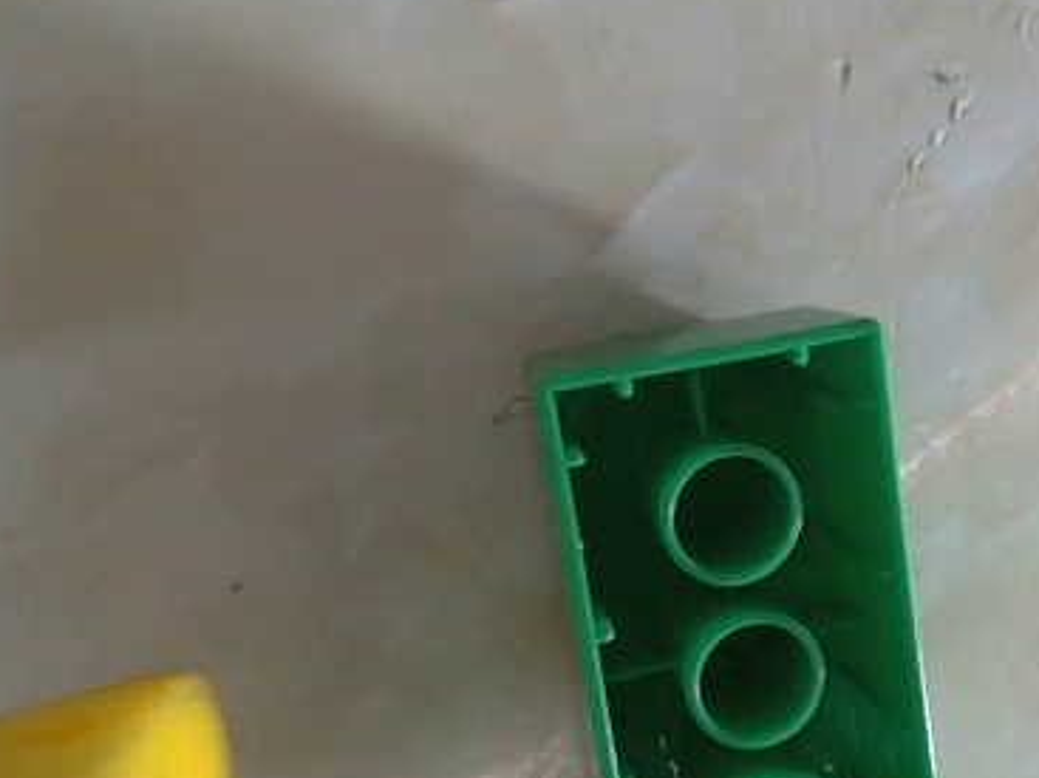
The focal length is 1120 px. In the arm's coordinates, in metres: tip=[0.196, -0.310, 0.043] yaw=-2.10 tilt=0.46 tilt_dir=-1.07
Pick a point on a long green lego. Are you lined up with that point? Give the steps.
Long green lego: at (717, 456)
Spot straight below the gripper: (653, 681)
Gap right in the picture ~ 0.004 m
Gap up in the picture ~ 0.022 m
Picture right, in the arm's axes = (cos(yaw), sin(yaw)) = (cos(-2.10), sin(-2.10)) = (-0.505, -0.863)
Picture up, in the arm's axes = (-sin(yaw), cos(yaw)) = (0.863, -0.505)
Move = gap right * picture right + gap up * picture up = 0.004 * (-0.505, -0.863) + 0.022 * (0.863, -0.505) = (0.017, -0.015) m
New position = tip + move = (0.196, -0.310) + (0.017, -0.015) = (0.213, -0.325) m
Distance to move = sqrt(0.017**2 + (-0.015)**2) = 0.023 m
Lined up (within 0.02 m)? 0.023 >= 0.02, so no
